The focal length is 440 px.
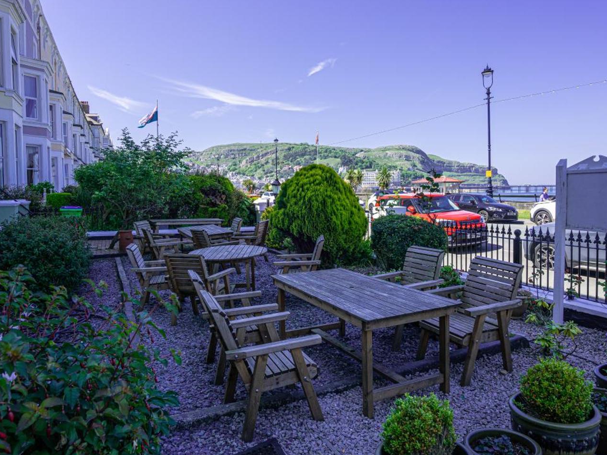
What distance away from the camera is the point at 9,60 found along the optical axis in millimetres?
12837

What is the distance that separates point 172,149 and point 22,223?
7723mm

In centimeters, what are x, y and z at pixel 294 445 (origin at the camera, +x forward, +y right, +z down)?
(317, -7, 154)

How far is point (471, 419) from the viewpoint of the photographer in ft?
11.5

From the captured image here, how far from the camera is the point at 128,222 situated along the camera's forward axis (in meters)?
13.7

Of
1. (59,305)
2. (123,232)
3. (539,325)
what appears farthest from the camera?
(123,232)

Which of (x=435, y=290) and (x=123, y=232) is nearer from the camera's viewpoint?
(x=435, y=290)

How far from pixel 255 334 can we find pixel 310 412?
98cm

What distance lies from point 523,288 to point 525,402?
4089 mm

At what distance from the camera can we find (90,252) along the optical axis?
8460mm

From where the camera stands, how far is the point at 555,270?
526 cm

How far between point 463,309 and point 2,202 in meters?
8.51

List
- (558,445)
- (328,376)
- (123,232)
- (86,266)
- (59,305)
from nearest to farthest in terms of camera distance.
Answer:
(59,305) < (558,445) < (328,376) < (86,266) < (123,232)

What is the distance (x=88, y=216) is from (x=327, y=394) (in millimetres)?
12904

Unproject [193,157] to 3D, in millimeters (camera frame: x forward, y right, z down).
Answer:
(17100, -4323, -2755)

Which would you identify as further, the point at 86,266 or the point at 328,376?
the point at 86,266

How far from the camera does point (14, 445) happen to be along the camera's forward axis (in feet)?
4.06

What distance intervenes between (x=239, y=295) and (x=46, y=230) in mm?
4178

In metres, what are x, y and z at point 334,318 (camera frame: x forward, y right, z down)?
(6.07, 0.42, 1.24)

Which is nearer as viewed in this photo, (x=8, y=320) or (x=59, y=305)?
(x=8, y=320)

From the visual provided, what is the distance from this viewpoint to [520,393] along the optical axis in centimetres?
304

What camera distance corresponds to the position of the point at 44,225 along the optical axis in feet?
24.6

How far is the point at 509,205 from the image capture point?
22089 mm
